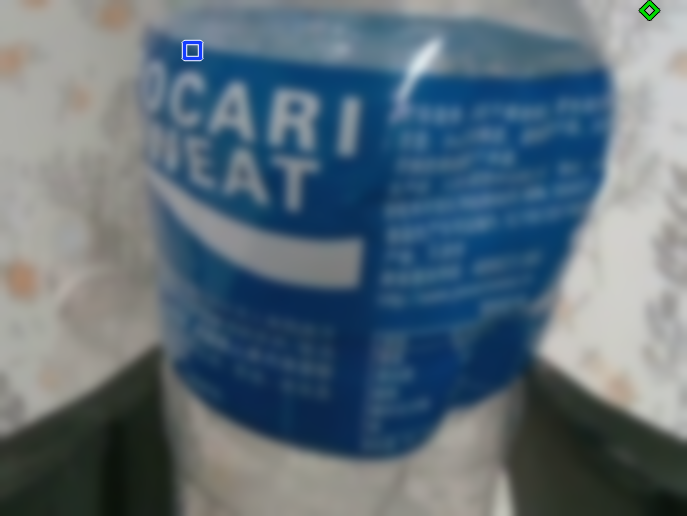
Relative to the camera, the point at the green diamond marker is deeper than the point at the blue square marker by 21 cm.
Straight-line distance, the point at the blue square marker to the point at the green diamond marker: 26 cm.
